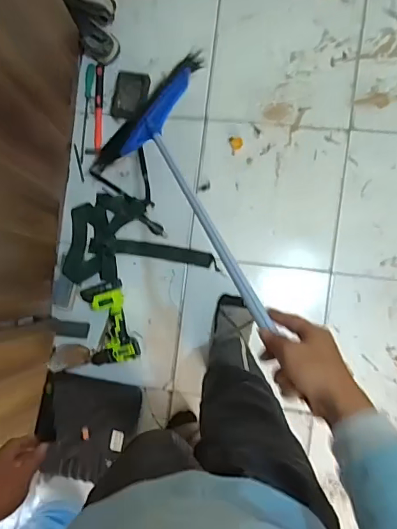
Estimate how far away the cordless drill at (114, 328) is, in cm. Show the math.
Edge pixels: (103, 280), (116, 362)
Real size ≈ 24.4 cm
Size in pixels = sqrt((116 - 103)^2 + (362 - 280)^2) = 83 px
Focal length ≈ 470 px
Distance = focal length * real size / size in pixels = 470 * 24.4 / 83 = 138.2 cm
